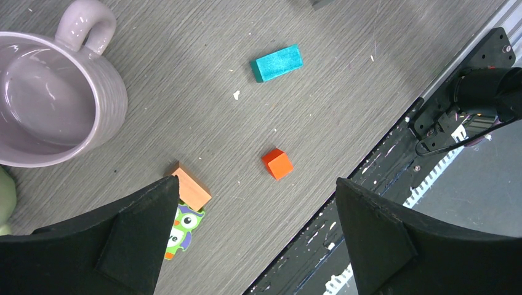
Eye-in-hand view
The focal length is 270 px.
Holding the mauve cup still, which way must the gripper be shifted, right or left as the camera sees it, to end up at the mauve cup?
Left.
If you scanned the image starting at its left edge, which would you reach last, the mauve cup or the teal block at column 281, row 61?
The teal block.
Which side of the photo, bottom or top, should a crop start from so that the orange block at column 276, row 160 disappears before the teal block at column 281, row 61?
Bottom.
